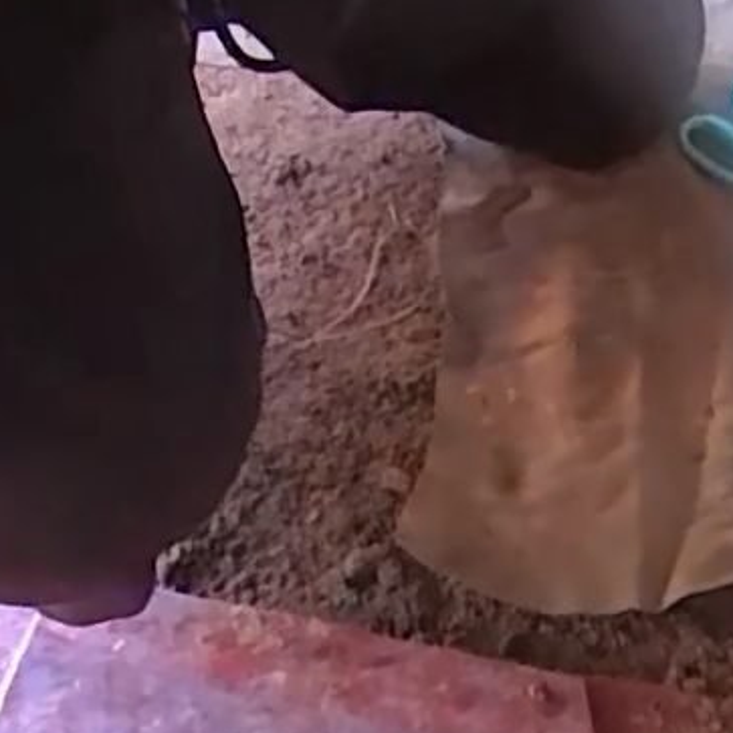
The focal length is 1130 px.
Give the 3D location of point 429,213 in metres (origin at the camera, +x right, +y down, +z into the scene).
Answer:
(0.038, -0.090, 0.669)

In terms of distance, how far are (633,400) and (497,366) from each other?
0.074m

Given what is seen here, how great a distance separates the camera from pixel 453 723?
0.461m

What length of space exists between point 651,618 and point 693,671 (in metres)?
0.030

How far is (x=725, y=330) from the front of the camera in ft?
1.931

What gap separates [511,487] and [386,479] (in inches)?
2.42

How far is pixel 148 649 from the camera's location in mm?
488

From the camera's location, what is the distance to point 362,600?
516mm

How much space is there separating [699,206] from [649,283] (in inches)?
2.68

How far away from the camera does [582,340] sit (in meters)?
0.614

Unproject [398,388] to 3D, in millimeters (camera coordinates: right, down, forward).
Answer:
(18, 12, 597)

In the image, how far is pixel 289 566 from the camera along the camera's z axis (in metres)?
0.529

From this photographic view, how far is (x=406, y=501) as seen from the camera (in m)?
0.524

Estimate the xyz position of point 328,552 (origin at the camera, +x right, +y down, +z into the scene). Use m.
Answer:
(-0.017, 0.088, 0.531)

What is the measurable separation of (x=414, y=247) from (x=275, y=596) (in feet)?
0.750

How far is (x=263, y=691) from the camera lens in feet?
1.559

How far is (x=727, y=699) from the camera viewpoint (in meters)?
0.465
